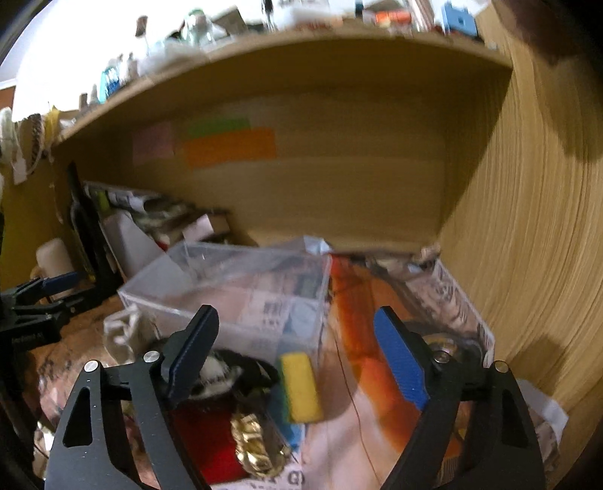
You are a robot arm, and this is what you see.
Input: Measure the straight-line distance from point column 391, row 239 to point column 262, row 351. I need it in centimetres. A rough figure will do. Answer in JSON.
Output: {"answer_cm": 33}
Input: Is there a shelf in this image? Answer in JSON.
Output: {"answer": true}
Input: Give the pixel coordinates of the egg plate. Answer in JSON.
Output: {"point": null}
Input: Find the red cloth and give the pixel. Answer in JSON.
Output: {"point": [214, 441]}
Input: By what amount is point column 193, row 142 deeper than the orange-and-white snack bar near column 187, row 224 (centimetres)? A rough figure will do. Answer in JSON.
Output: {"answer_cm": null}
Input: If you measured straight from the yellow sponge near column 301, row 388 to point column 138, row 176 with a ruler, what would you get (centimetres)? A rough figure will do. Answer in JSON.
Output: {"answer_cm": 60}
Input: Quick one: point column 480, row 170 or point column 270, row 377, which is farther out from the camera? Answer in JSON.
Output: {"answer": "point column 480, row 170"}
